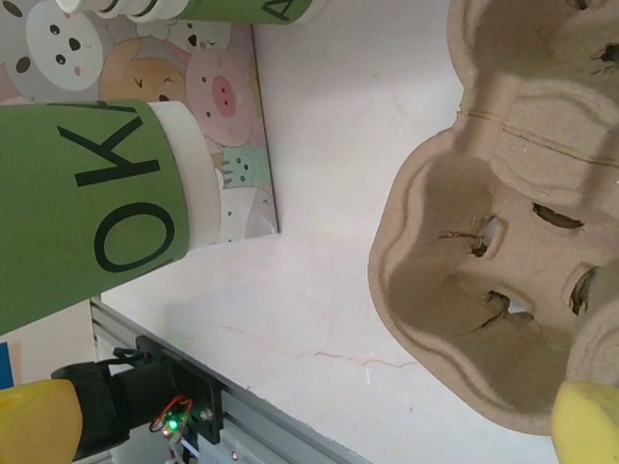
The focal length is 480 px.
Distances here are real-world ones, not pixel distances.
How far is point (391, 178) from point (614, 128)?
142mm

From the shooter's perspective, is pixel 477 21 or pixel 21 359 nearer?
pixel 477 21

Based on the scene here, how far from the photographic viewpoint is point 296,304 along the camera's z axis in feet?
1.19

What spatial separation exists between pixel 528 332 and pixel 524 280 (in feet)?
0.07

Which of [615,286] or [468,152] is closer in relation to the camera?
[615,286]

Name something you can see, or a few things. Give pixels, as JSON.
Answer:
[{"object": "carrier", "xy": [531, 209]}]

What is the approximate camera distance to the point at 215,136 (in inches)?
12.78

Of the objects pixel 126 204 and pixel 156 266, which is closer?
pixel 126 204

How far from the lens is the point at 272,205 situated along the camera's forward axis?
0.36 meters

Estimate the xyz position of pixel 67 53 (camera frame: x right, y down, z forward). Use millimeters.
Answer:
(-134, -99, 264)

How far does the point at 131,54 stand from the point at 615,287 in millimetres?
276

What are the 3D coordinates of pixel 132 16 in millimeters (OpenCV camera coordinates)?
(-93, -113, 249)

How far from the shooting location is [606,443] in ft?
0.26

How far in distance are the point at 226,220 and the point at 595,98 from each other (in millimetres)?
238

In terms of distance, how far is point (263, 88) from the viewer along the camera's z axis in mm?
358

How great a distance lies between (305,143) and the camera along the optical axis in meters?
0.33

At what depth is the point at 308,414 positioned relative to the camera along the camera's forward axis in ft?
1.22

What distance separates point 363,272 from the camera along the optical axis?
11.98 inches
